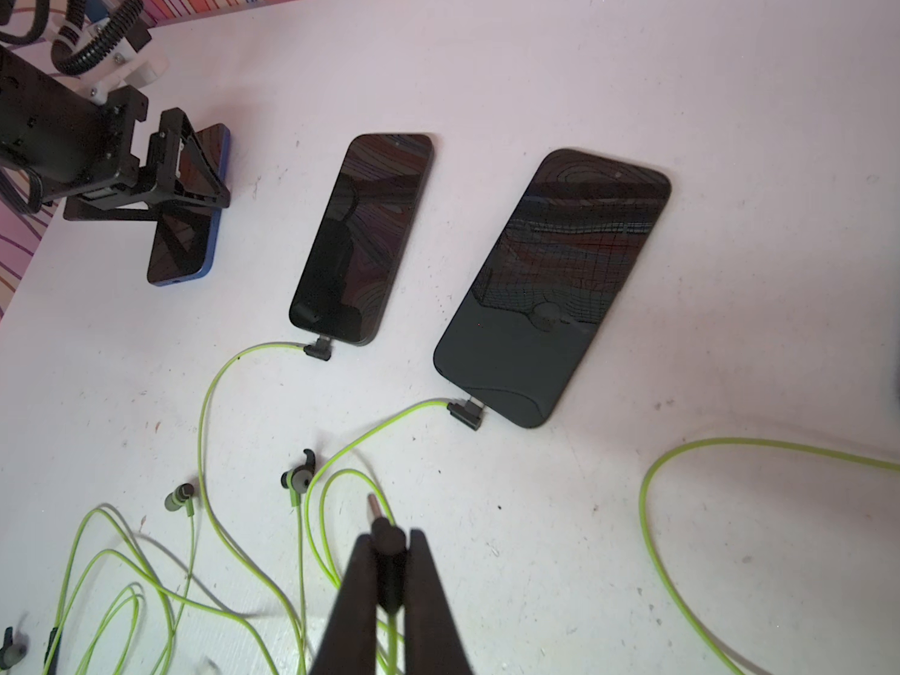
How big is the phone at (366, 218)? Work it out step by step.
True span ≈ 15.0 cm
Edges: (328, 336), (394, 134)
Span in pixels = sqrt((394 - 328)^2 + (336 - 134)^2) = 213 px
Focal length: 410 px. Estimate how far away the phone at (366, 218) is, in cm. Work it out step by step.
Depth = focal length * true span / span in pixels = 410 * 15.0 / 213 = 28.9 cm
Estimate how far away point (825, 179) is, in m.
0.200
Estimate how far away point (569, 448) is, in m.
0.207
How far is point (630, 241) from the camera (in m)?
0.220
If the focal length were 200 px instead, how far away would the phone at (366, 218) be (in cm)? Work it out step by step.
Depth = focal length * true span / span in pixels = 200 * 15.0 / 213 = 14.1 cm
